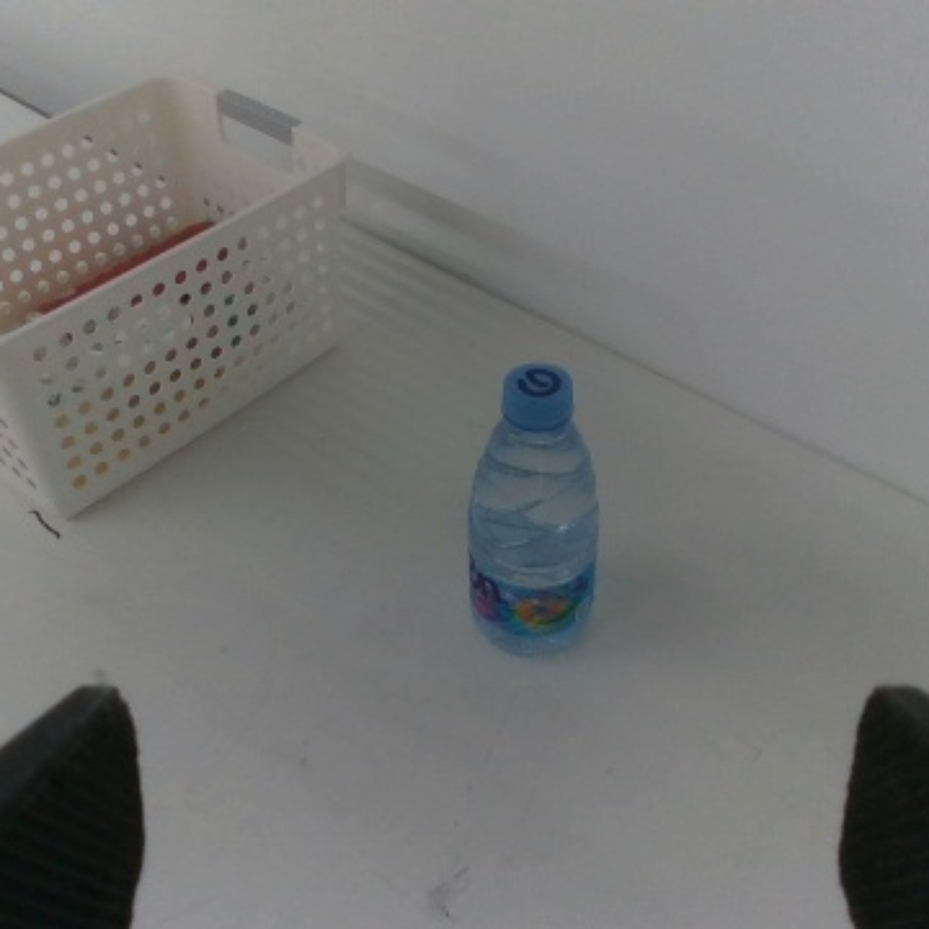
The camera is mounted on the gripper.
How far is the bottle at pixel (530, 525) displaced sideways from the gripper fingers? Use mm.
right by 37
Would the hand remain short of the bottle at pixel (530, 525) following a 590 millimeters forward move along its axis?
no
